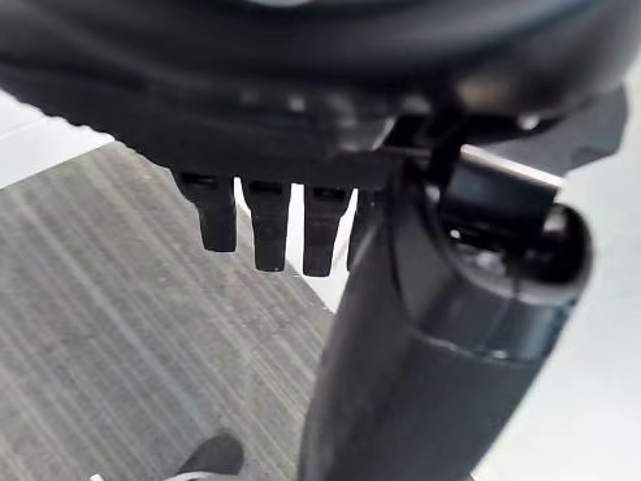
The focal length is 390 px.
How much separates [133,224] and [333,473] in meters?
0.680

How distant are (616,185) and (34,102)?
29.5 cm

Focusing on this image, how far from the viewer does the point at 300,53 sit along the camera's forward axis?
5.3cm

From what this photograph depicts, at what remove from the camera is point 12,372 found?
0.565 meters

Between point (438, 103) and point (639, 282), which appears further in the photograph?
point (639, 282)

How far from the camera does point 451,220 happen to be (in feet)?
0.210

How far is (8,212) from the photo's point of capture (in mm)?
657

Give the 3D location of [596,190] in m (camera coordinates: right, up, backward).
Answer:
(0.182, 0.033, -0.259)

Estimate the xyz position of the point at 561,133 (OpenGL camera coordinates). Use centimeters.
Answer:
(3.7, 1.6, -6.1)

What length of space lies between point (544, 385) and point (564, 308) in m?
0.411

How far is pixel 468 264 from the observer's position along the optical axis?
6.1 cm

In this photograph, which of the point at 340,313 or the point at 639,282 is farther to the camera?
the point at 639,282

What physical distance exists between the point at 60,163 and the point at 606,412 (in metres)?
0.849

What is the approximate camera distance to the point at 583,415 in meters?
0.377

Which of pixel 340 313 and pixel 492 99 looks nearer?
pixel 492 99

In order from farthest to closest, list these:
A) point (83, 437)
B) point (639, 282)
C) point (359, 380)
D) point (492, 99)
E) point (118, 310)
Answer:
point (118, 310)
point (83, 437)
point (639, 282)
point (359, 380)
point (492, 99)

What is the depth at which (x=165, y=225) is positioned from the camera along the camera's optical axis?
2.290 ft

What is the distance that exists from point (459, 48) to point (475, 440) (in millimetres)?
72

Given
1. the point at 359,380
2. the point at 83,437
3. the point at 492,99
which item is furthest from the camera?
the point at 83,437

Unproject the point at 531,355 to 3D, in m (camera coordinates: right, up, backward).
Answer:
(0.037, -0.020, -0.067)

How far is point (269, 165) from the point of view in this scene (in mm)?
82

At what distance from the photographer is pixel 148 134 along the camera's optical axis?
0.070 meters

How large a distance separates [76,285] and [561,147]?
70.8cm
